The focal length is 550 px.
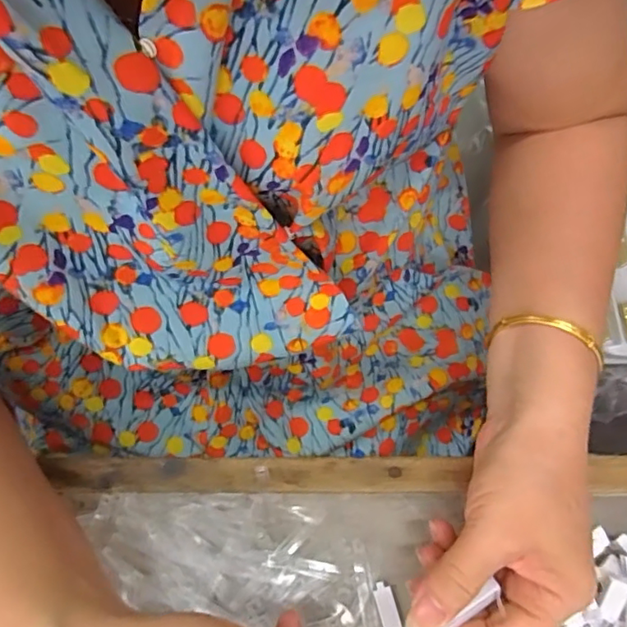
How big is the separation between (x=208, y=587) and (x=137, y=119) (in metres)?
0.246

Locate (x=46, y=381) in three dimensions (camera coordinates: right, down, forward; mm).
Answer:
(-181, 46, 381)

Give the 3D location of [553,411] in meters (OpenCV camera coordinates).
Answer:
(0.111, 0.045, 0.251)

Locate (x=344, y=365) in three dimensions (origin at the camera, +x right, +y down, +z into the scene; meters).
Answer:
(0.023, 0.038, 0.401)

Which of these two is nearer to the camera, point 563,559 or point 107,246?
point 563,559

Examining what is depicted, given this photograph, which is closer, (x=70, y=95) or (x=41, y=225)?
(x=70, y=95)

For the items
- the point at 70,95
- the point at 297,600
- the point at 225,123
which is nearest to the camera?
the point at 70,95

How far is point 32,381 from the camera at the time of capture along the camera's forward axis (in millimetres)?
386

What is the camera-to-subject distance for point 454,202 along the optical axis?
0.419 metres

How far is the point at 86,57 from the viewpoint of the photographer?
0.186 meters

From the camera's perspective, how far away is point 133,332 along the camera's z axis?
0.927 ft

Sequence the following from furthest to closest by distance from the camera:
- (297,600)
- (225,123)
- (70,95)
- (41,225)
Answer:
(297,600), (41,225), (225,123), (70,95)

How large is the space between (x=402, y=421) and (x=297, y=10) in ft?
0.991

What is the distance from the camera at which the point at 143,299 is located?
28.5cm

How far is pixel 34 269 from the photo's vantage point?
25.3 cm

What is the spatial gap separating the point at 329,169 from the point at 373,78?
40mm

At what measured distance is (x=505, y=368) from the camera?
0.287m

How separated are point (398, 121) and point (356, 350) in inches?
7.81

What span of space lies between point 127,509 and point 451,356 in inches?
9.36

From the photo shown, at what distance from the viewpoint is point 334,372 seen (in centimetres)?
39.1

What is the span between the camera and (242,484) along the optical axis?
0.311 meters

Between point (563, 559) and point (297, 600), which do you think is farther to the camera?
point (297, 600)

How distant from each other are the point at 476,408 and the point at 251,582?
0.249 meters
